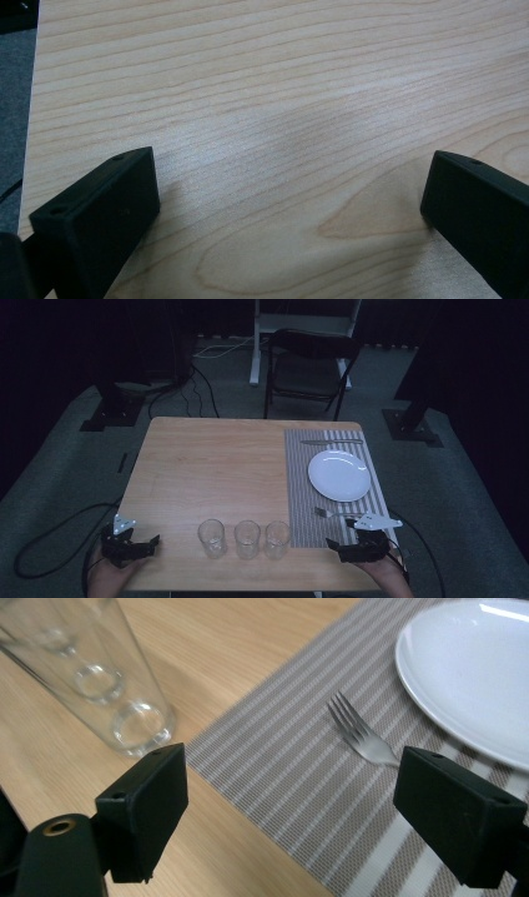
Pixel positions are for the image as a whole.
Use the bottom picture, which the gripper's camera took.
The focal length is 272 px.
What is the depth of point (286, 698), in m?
0.24
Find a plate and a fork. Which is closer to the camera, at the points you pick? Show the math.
Plate: pixel (474, 666), depth ≈ 24.1 cm
Fork: pixel (358, 731), depth ≈ 21.1 cm
Depths: 21.1 < 24.1
Answer: fork
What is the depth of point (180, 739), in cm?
22.0
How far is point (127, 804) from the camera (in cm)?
6.2
